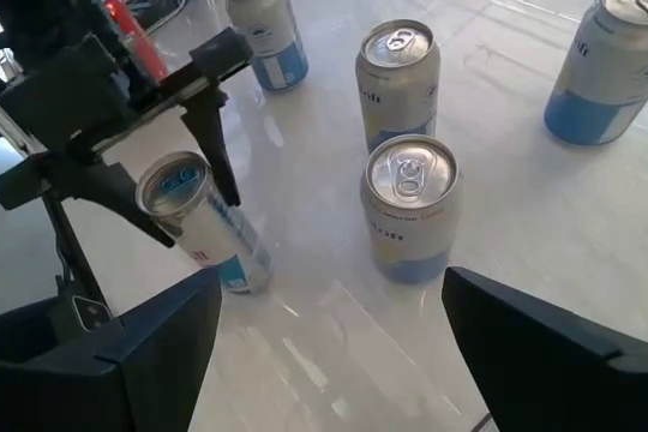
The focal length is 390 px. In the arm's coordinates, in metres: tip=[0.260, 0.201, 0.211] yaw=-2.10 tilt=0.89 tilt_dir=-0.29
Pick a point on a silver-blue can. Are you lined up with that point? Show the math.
Silver-blue can: pixel (262, 17)
Where the gripper would land if it went straight down: (393, 374)
Offset right in the picture ≈ -0.086 m
Offset up in the picture ≈ 0.322 m
Picture right, in the arm's axes = (cos(yaw), sin(yaw)) = (cos(-2.10), sin(-2.10)) = (-0.505, -0.863)
Picture up, in the arm's axes = (-sin(yaw), cos(yaw)) = (0.863, -0.505)
Move = offset right · picture right + offset up · picture up = -0.086 · (-0.505, -0.863) + 0.322 · (0.863, -0.505) = (0.321, -0.088) m
New position = tip + move = (0.260, 0.201) + (0.321, -0.088) = (0.581, 0.113) m
Length of the move = √(0.321² + (-0.088)²) = 0.333 m
Lined up (within 0.02 m)? 0.333 ≥ 0.02, so no
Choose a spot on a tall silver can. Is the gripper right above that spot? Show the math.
Tall silver can: pixel (397, 58)
Where the gripper would land if it went straight down: (393, 374)
Offset right in the picture ≈ 0.034 m
Offset up in the picture ≈ 0.205 m
Picture right, in the arm's axes = (cos(yaw), sin(yaw)) = (cos(-2.10), sin(-2.10)) = (-0.505, -0.863)
Picture up, in the arm's axes = (-sin(yaw), cos(yaw)) = (0.863, -0.505)
Move = offset right · picture right + offset up · picture up = 0.034 · (-0.505, -0.863) + 0.205 · (0.863, -0.505) = (0.160, -0.133) m
New position = tip + move = (0.260, 0.201) + (0.160, -0.133) = (0.420, 0.068) m
Length of the move = √(0.160² + (-0.133)²) = 0.208 m
Lined up (within 0.02 m)? 0.208 ≥ 0.02, so no
